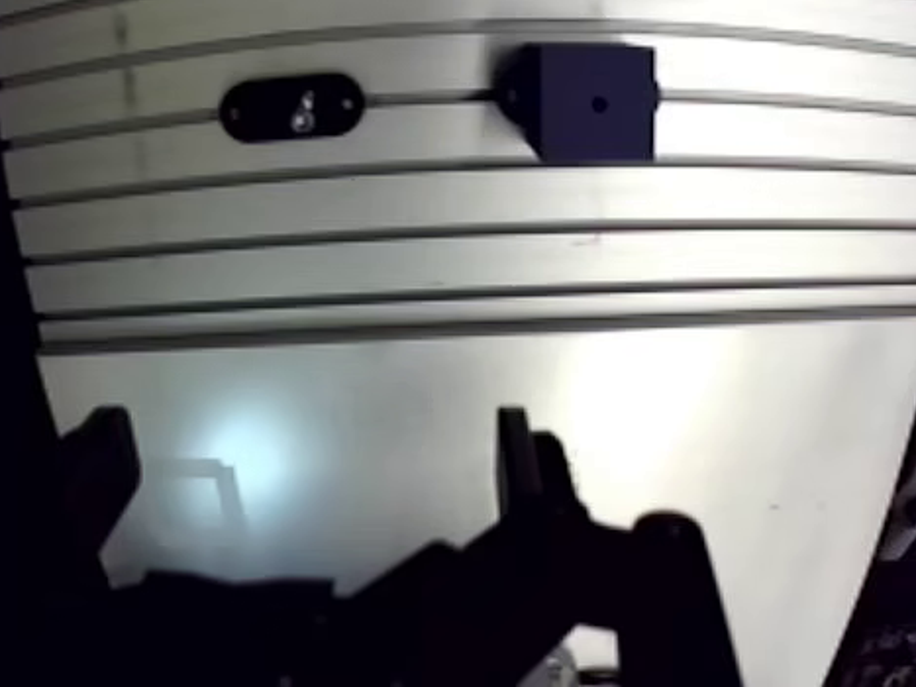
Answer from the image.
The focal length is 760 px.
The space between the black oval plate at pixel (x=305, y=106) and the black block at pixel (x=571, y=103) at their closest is 92 mm.
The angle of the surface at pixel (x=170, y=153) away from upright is 90 degrees.
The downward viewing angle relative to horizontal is 68 degrees.
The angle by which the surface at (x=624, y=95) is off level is 2 degrees.
